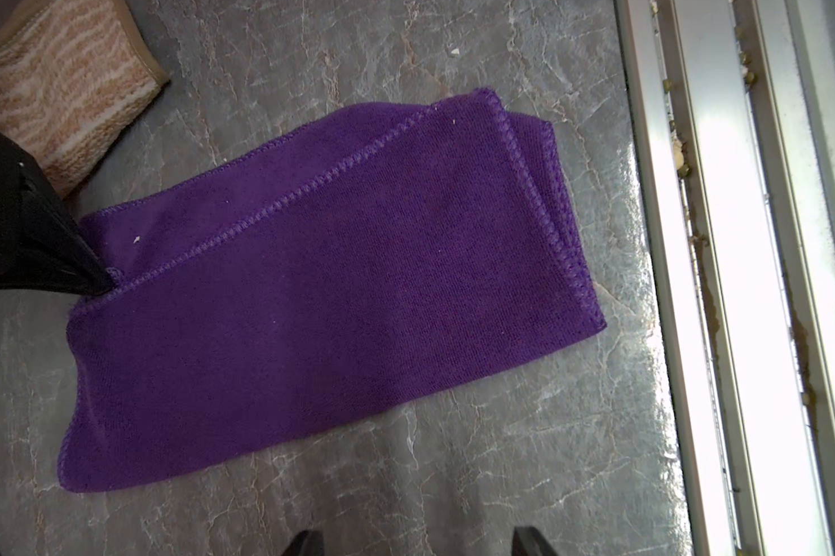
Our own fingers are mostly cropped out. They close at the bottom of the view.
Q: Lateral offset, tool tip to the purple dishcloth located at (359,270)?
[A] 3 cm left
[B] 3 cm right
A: [A]
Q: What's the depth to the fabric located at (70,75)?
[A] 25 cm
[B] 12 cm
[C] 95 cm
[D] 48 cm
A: [A]
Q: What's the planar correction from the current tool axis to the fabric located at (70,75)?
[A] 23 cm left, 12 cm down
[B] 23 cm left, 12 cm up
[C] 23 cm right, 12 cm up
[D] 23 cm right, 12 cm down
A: [B]
